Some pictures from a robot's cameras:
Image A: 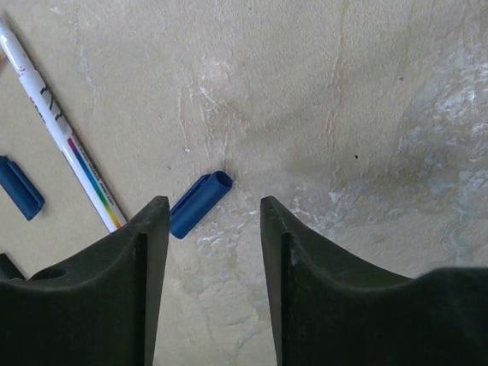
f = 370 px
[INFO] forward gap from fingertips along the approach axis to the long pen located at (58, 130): 5 centimetres.
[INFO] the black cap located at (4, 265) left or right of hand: Left.
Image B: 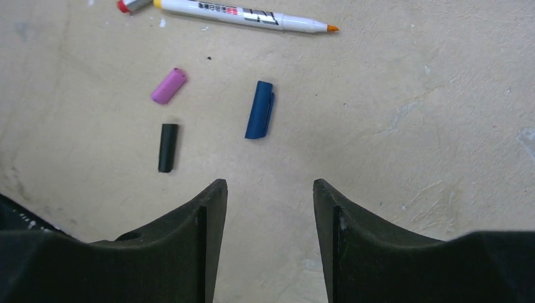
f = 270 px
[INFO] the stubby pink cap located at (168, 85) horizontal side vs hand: Left.
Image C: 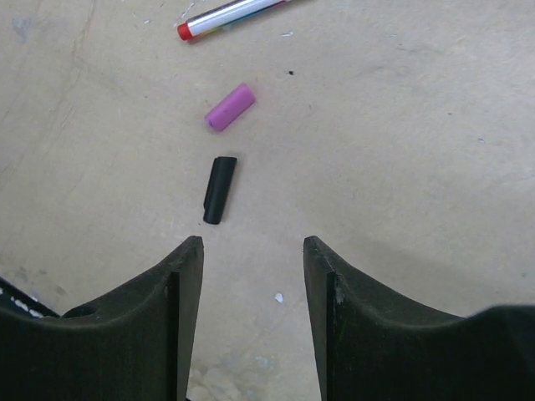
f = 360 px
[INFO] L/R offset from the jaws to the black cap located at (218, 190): Left by 2 centimetres.
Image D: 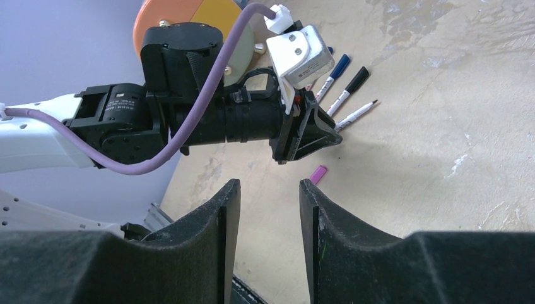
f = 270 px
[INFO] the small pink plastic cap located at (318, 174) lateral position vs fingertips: Right by 7 centimetres.
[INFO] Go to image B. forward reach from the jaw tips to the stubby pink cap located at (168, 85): 9 centimetres.
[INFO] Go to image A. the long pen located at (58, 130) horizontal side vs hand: Left.
